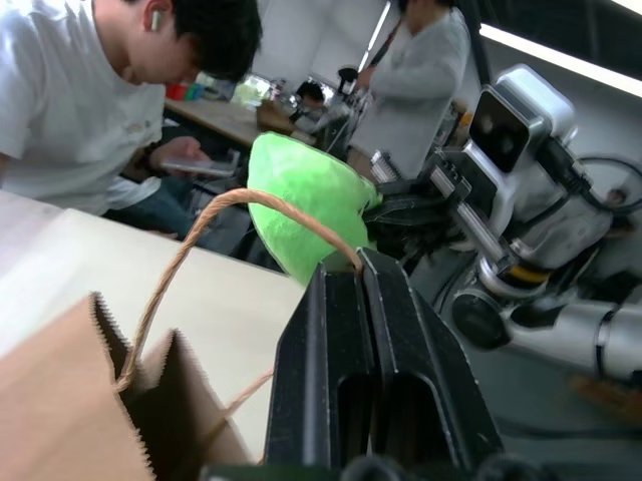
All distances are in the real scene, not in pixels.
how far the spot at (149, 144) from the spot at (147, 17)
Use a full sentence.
Between the spot at (149, 144) and the spot at (147, 17), the distance is 32.3 centimeters.
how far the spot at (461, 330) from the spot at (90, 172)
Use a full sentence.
Between the spot at (461, 330) and the spot at (90, 172), the distance is 79.2 centimeters.
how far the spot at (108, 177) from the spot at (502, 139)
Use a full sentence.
Between the spot at (108, 177) and the spot at (502, 139), the distance is 86.8 centimeters.
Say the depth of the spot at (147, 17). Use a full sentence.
The camera is separated from the spot at (147, 17) by 65.6 centimeters.
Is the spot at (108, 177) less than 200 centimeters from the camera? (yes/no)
Yes
